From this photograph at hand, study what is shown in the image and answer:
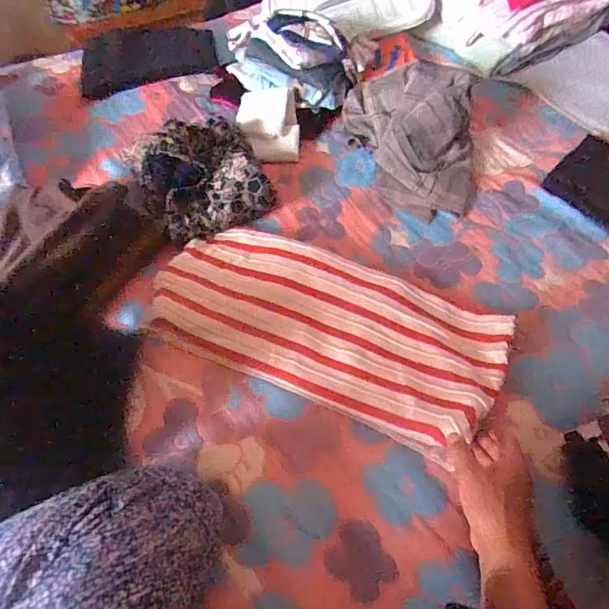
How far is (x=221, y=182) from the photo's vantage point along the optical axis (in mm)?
710

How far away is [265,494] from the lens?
0.508 metres

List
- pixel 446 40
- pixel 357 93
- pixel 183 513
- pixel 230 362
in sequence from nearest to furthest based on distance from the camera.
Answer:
1. pixel 183 513
2. pixel 230 362
3. pixel 357 93
4. pixel 446 40

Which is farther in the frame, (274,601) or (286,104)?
(286,104)

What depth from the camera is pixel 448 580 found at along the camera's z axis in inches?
17.95

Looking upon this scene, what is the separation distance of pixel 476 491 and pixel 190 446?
0.319 m

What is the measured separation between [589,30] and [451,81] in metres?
0.514

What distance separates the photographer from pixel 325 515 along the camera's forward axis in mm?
497

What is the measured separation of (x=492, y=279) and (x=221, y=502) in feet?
1.626

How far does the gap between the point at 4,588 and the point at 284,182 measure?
2.141ft

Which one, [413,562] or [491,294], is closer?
[413,562]

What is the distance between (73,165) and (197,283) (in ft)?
1.246

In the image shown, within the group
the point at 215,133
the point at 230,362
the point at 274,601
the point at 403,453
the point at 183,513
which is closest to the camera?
the point at 183,513

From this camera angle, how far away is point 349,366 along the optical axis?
58.4 cm

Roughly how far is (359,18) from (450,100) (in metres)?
0.401

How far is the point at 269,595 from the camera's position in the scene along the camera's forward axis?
45.8cm

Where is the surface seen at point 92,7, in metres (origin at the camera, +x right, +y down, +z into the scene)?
(-0.577, -0.809, 1.214)

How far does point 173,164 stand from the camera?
2.292ft

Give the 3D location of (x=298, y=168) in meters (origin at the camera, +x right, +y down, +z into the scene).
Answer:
(-0.012, -0.248, 0.813)

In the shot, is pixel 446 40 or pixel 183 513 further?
pixel 446 40

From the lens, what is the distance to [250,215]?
28.25 inches

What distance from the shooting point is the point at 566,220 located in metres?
0.735

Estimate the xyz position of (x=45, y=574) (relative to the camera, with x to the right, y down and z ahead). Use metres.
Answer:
(-0.209, 0.218, 0.359)
